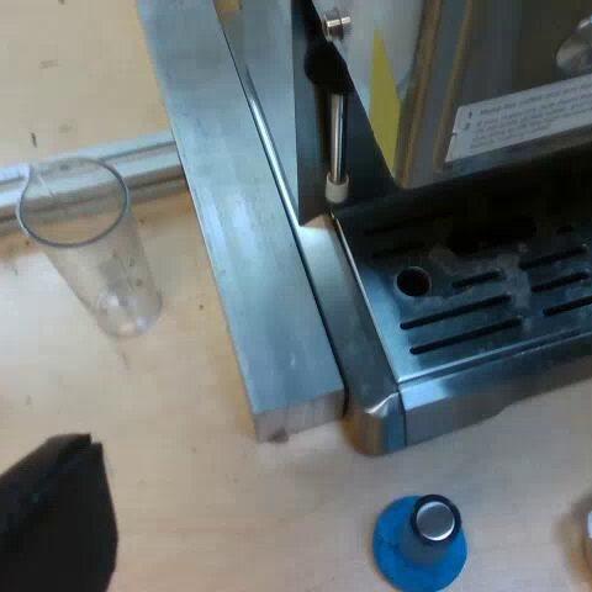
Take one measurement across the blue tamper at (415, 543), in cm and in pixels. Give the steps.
True size ≈ 5.0 cm
Endpoints: (373, 543), (466, 543)
Size in the image = 466 - 373 = 93 px
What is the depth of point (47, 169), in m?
0.376
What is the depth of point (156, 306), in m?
0.459
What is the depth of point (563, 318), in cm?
41.4
